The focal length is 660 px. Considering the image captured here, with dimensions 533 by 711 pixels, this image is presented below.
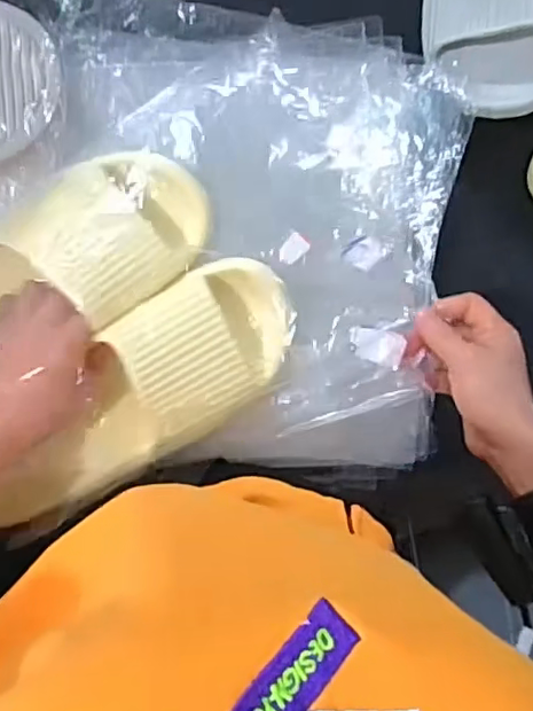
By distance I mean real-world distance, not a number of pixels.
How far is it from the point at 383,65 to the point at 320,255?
0.482ft

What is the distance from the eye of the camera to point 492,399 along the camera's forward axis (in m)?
0.43

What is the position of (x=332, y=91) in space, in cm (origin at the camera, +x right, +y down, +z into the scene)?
(4.7, -19.2, 47.9)

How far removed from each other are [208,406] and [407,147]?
0.24 metres

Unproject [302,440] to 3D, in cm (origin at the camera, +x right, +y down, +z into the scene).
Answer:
(2.5, 6.2, 48.1)

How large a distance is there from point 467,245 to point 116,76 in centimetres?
33.4

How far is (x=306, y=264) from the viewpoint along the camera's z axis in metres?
0.49

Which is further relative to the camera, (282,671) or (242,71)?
(242,71)

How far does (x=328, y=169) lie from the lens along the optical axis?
47.4 cm

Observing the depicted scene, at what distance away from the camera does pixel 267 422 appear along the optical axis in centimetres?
49.0

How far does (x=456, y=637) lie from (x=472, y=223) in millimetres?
440

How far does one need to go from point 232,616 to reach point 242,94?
0.38 meters

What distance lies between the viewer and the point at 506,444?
1.391 feet

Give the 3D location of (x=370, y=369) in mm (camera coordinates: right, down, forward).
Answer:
(74, 10, 478)

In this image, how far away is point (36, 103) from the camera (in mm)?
433

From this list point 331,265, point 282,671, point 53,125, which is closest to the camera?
point 282,671

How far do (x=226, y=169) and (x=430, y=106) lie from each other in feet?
0.51

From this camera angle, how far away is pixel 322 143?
472 millimetres

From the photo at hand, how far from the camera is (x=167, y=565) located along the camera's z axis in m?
0.24

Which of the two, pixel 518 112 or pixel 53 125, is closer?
pixel 53 125

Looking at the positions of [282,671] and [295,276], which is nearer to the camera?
[282,671]

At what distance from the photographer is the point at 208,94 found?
0.48m

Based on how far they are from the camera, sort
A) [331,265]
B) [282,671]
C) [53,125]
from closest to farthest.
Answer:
[282,671] < [53,125] < [331,265]
